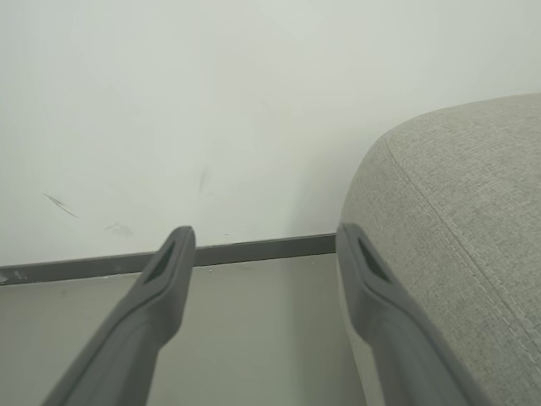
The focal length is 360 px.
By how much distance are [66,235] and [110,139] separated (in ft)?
0.792

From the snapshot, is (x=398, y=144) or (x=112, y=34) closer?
(x=398, y=144)

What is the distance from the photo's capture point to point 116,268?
72.6cm

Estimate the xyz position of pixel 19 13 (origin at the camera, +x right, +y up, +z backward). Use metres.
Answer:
(-0.340, 0.258, -0.492)

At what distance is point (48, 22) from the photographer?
0.500 meters

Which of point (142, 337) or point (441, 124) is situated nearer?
point (142, 337)

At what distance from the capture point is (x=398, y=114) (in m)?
0.583

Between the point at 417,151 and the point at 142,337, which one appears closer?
the point at 142,337

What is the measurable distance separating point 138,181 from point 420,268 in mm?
517

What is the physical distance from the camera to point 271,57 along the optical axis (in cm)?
53.5

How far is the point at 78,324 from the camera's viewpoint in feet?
2.048

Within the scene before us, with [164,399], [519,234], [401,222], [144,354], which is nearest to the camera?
[144,354]

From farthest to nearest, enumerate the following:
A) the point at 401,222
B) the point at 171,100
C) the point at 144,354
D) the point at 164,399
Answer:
the point at 171,100, the point at 164,399, the point at 401,222, the point at 144,354

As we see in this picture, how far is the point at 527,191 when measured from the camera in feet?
0.735

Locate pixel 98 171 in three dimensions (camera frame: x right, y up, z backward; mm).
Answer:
(-298, 56, -616)

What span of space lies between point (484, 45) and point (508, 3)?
5.2cm

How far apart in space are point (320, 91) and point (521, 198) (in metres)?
0.385

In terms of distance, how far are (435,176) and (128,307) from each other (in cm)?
25.5

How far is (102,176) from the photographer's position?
62.2cm

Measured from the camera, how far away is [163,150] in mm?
602

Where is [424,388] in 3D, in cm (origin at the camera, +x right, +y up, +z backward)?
(2.8, -3.4, -6.2)

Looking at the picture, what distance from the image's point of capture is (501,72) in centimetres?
55.3

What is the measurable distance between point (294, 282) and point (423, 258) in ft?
1.484
